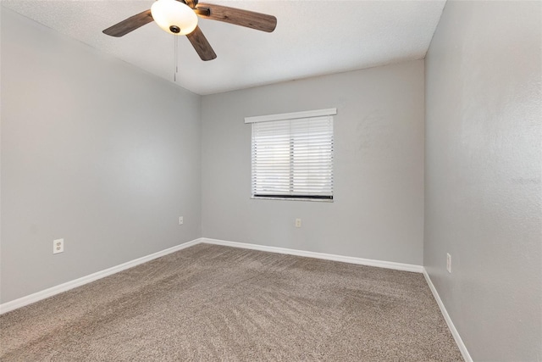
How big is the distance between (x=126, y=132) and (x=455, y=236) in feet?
10.7

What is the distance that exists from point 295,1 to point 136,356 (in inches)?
101

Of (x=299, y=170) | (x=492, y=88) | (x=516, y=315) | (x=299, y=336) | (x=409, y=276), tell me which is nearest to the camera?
(x=516, y=315)

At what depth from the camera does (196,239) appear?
3982 mm

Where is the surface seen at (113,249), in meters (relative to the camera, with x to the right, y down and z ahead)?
(-1.73, 0.75, 2.79)

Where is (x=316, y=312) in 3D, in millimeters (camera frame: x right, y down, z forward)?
(351, 1016, 1965)

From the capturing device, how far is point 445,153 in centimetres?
192

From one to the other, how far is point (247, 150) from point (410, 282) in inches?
101

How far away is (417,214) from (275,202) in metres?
1.74

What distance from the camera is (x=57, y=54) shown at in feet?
7.47

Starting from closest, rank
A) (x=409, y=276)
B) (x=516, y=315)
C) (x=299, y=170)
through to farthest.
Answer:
(x=516, y=315) → (x=409, y=276) → (x=299, y=170)

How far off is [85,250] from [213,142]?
2.17 meters

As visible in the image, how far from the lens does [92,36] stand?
2375mm

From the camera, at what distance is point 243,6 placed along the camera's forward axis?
75.7 inches

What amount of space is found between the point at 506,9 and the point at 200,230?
3.97m

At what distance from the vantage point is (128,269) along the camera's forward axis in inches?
114

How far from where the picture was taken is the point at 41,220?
85.9 inches

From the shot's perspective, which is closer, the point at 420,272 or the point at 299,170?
the point at 420,272

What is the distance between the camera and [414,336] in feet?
5.46

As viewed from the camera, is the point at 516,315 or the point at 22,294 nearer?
the point at 516,315

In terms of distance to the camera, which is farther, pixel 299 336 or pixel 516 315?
pixel 299 336

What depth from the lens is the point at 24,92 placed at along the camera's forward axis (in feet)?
6.77

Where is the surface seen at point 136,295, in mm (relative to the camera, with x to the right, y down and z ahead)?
(-1189, 1013, 2250)
